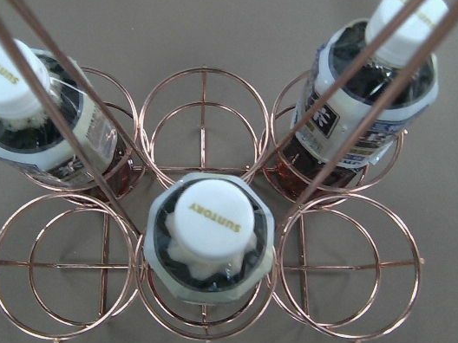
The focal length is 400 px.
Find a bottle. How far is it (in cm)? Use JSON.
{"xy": [209, 239], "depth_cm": 15.6}
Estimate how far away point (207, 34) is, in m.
0.41
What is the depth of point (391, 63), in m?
0.19
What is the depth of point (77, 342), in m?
0.34
